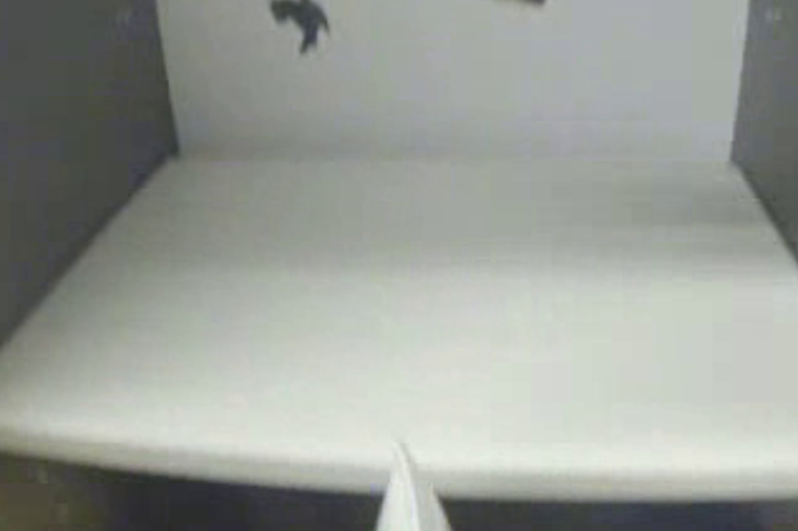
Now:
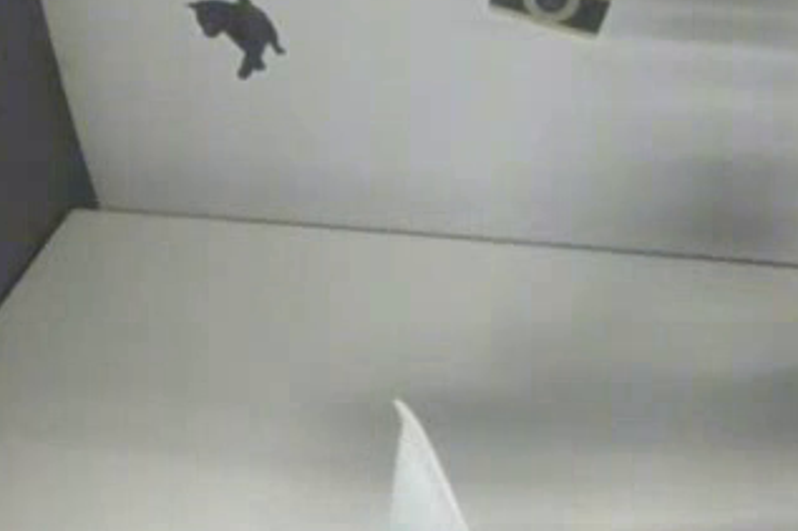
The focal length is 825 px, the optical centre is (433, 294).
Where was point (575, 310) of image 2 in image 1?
[546, 190]
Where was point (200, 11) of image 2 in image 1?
[274, 5]
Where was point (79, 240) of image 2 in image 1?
[171, 180]
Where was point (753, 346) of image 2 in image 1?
[678, 204]
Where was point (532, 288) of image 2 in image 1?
[514, 181]
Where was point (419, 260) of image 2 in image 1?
[431, 172]
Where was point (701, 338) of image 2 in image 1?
[639, 201]
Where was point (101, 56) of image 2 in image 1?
[198, 39]
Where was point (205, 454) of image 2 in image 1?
[288, 264]
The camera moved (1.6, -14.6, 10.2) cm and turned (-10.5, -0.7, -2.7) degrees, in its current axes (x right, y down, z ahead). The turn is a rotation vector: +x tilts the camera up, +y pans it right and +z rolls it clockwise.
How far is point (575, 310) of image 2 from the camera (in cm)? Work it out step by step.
In image 1: (546, 190)
Lens distortion: too large to triangulate
Depth by eye ≈ 31.3 cm
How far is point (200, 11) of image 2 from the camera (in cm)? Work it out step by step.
In image 1: (274, 5)
Lens distortion: too large to triangulate
Depth by eye ≈ 29.8 cm
